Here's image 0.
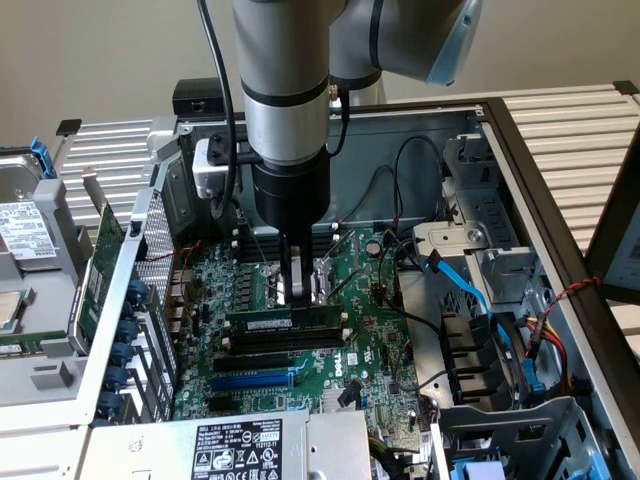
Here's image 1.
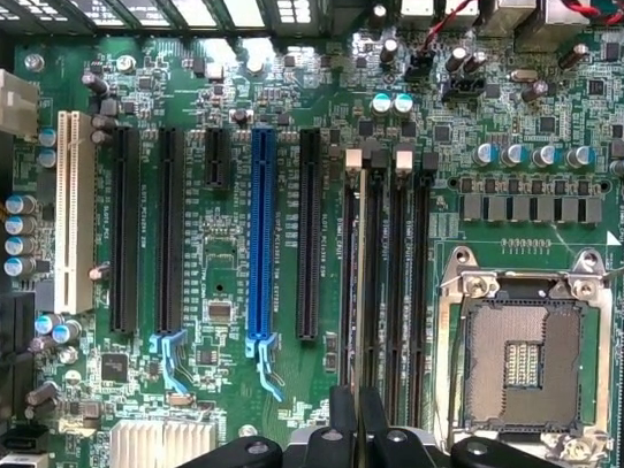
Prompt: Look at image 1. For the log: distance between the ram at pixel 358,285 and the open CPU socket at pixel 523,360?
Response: 3.1 in

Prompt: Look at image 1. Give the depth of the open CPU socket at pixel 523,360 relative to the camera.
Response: 7.8 in

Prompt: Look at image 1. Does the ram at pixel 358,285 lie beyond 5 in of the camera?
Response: Yes

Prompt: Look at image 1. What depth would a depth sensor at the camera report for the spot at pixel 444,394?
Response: 7.8 in

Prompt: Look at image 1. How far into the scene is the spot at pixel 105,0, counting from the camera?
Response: 6.9 in

